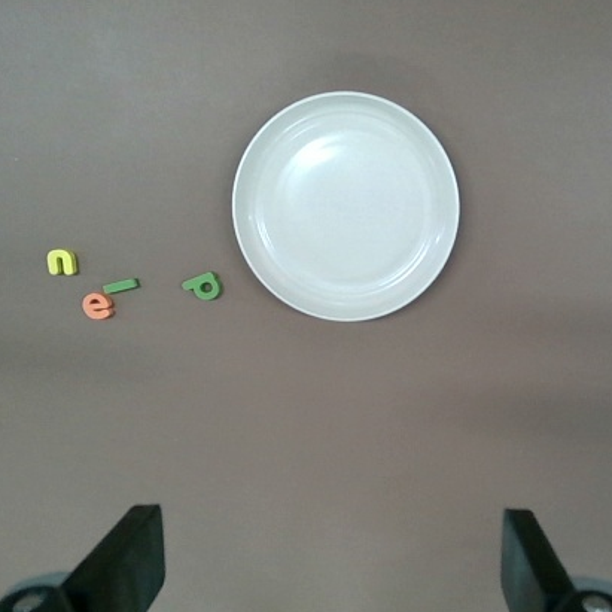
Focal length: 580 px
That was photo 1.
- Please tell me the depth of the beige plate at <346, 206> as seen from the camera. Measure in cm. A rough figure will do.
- 52 cm
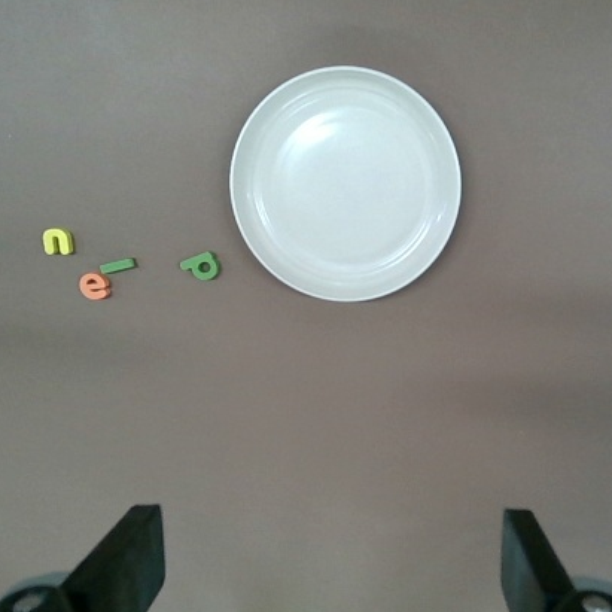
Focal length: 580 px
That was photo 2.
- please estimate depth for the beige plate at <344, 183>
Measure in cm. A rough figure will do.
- 51 cm
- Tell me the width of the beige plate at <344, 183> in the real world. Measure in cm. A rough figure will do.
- 20 cm
